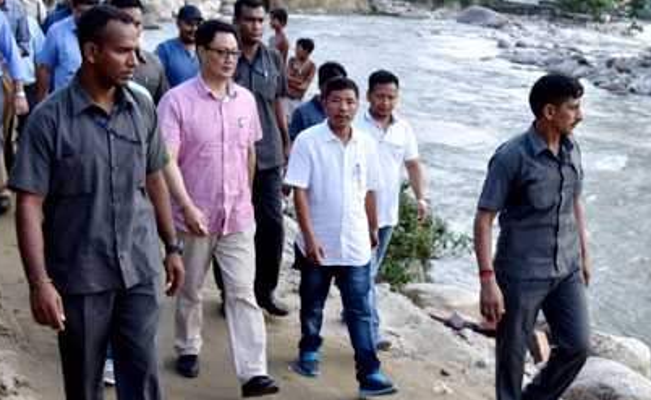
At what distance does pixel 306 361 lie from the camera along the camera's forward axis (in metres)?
4.83

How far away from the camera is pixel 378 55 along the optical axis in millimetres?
30782

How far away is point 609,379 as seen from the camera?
18.7ft

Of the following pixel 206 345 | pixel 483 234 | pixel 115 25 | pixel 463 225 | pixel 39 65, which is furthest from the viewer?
pixel 463 225

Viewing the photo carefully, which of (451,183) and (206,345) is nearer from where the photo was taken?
(206,345)

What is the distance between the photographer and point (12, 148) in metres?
7.68

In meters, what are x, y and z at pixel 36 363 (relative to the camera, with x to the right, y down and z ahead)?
(-1.41, 0.80, 4.48)

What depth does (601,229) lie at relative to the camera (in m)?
11.6

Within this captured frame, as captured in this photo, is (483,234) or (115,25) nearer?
(115,25)

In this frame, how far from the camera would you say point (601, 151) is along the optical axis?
55.4 feet

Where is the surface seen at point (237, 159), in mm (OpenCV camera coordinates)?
(-429, -198, 4403)

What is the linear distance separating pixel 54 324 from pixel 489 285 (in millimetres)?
1932

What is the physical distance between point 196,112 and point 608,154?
1363 centimetres

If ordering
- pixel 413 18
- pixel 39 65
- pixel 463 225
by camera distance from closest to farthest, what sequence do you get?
pixel 39 65, pixel 463 225, pixel 413 18

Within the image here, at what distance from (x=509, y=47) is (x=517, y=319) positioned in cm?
3646

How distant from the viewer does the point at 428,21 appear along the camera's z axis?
57.4m

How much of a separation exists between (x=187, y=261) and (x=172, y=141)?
0.60 metres

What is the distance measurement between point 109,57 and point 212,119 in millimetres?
1291

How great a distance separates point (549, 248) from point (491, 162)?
48 centimetres

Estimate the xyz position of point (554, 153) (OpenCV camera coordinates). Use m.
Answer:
(1.06, -0.22, 4.09)

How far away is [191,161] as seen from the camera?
436 cm

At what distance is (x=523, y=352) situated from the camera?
4207mm

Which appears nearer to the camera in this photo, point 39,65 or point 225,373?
point 225,373
